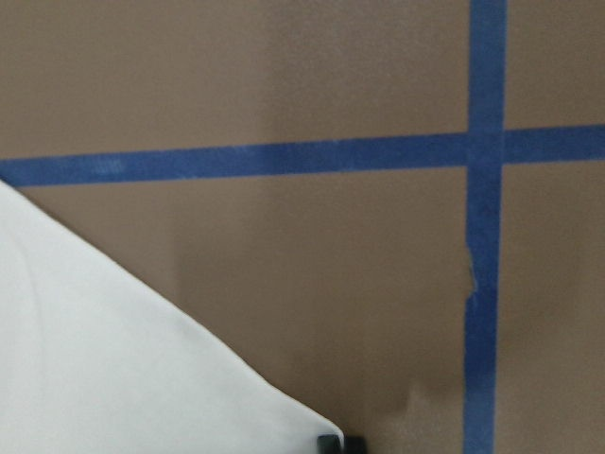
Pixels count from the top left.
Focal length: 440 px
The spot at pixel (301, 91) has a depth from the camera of 5.3 in.
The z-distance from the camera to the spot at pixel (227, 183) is 5.7 in.
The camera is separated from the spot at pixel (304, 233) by 5.6 in.
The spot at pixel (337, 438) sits 5.9 in from the camera.
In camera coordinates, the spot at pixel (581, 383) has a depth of 5.5 in.
